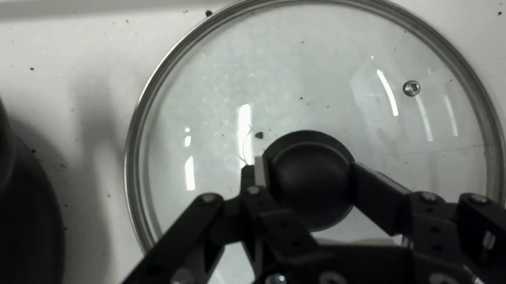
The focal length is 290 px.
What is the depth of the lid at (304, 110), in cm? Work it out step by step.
Real size ≈ 23.4 cm
Opposite edges: (129, 135), (482, 86)
Size in pixels = √((482 − 129)² + (135 − 86)²) = 356 px
Distance = focal length × real size ÷ size in pixels = 290 × 23.4 ÷ 356 = 19.1 cm
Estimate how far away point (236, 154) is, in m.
0.207
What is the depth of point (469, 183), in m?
0.182
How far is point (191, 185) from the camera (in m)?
0.214
